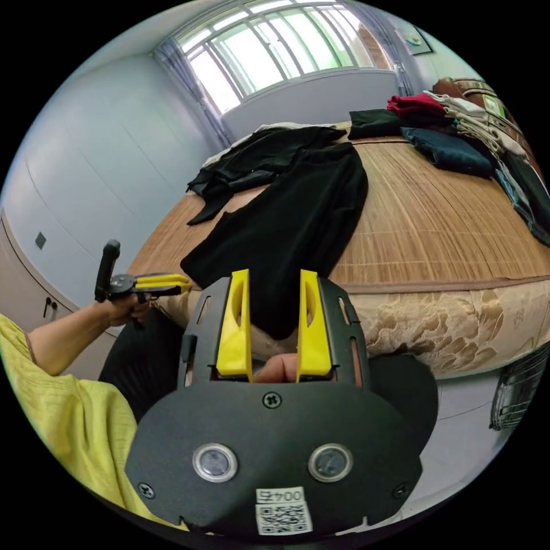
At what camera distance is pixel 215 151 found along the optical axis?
200.3 centimetres

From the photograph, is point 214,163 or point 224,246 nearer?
point 224,246

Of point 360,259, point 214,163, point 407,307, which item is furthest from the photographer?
point 214,163

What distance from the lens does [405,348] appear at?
17.1cm

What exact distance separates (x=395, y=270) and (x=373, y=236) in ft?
0.281

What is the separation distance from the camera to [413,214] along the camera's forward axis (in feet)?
0.803

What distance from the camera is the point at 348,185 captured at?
0.317 meters

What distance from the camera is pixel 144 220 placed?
1294 mm

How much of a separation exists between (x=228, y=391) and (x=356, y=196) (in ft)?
1.269

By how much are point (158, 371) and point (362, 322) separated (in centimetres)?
51.8

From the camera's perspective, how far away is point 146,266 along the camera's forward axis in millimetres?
667

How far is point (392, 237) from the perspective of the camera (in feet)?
0.793

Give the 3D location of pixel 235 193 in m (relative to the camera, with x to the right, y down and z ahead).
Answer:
(-0.191, -0.400, 0.676)

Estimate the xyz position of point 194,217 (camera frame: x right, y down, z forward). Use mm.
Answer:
(-417, -313, 717)

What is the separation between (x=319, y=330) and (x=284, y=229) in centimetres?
27.9

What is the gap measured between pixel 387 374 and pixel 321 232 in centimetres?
23.9

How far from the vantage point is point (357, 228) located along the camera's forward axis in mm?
287

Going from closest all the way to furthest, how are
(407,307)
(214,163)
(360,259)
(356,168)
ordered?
1. (407,307)
2. (360,259)
3. (356,168)
4. (214,163)

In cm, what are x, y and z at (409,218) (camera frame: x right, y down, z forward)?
(27.3, -12.3, 24.4)

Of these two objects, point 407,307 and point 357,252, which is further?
point 357,252

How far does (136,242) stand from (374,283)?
1937mm

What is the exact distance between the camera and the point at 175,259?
553 millimetres

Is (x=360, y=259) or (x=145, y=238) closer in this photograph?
(x=360, y=259)
